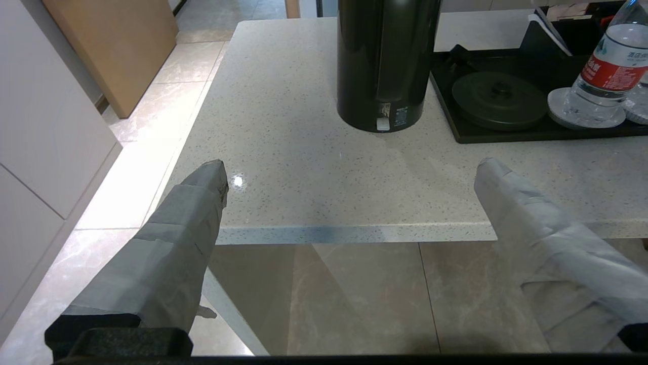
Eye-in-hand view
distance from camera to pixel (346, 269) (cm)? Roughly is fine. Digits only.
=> 127
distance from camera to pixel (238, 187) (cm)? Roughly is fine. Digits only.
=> 43
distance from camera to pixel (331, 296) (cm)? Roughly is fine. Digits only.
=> 121
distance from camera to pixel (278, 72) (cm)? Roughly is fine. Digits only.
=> 62
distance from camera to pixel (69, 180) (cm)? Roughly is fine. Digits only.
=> 145
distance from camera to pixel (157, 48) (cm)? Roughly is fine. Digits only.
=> 242
